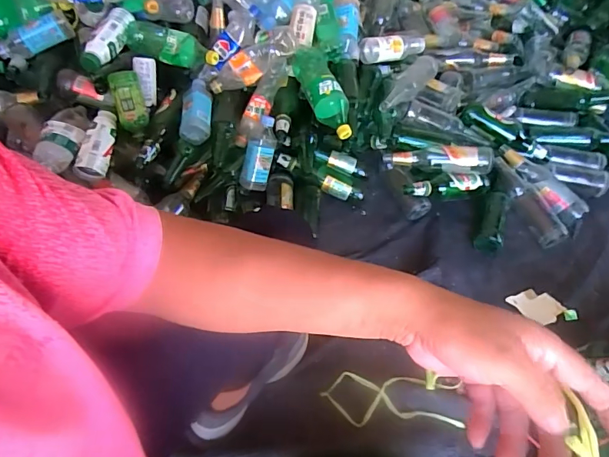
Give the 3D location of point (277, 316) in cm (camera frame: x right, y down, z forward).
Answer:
(-2.3, 7.6, 38.1)

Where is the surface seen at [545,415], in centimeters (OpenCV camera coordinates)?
(16.3, 12.7, 30.1)

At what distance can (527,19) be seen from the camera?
1.355 meters

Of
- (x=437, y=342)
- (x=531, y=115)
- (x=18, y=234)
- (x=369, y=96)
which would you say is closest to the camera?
(x=18, y=234)

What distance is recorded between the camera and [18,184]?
0.930 feet

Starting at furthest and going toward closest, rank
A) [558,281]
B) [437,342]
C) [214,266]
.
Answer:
1. [558,281]
2. [214,266]
3. [437,342]

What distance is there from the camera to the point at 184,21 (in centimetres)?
107.1

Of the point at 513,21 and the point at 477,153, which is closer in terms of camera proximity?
the point at 477,153

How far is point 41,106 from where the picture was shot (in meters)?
0.995

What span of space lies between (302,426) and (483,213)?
67.4 centimetres

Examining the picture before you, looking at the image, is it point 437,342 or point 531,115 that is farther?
point 531,115

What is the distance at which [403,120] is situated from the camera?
1.167 meters

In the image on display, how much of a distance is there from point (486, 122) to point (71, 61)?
3.525 ft

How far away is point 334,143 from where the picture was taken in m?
1.182

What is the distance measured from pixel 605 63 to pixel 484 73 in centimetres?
32.6

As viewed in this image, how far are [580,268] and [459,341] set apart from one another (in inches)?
36.09

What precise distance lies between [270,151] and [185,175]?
0.223 metres

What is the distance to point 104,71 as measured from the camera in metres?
0.966

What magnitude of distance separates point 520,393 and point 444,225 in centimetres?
84.9

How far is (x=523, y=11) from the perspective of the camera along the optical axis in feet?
4.403

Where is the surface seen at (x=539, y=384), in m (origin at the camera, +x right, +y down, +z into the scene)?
(0.159, 0.105, 0.301)

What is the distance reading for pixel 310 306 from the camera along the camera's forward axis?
1.195ft

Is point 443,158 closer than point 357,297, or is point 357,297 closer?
point 357,297
